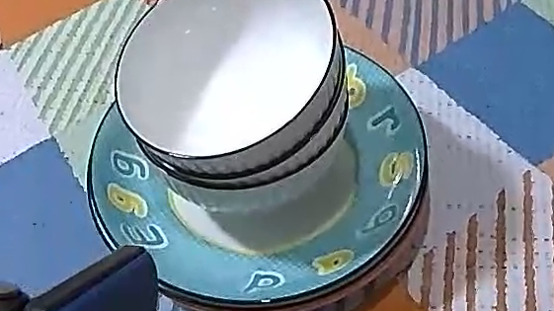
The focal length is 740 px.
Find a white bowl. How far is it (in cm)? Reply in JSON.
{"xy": [234, 67], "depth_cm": 37.0}
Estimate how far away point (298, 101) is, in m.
0.355
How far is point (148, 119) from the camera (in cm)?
35.5
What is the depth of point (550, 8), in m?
0.618
